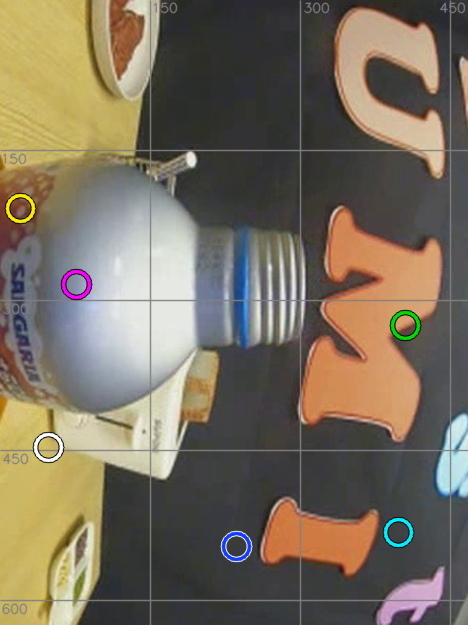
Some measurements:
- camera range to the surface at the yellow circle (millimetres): 90
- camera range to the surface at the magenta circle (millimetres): 87
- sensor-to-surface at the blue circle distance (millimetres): 805
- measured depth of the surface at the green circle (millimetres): 797
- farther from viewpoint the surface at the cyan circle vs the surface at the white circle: surface at the cyan circle
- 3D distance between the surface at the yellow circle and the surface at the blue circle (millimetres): 858
